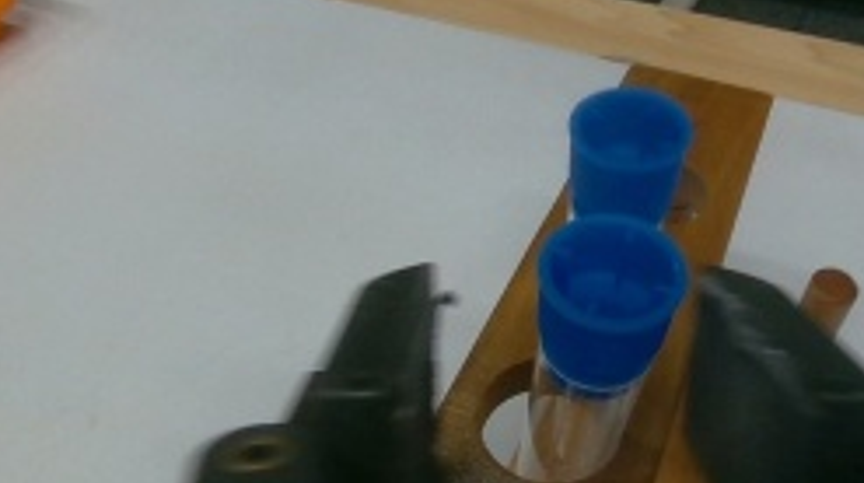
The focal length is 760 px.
Operator: Judging by the image, how wide do you think the blue cap located at column 610, row 267 is in centimetres?
Robot: ~1.3 centimetres
Operator: At what distance from the camera does the blue cap located at column 610, row 267 appear in centimetres?
Robot: ~7.6 centimetres
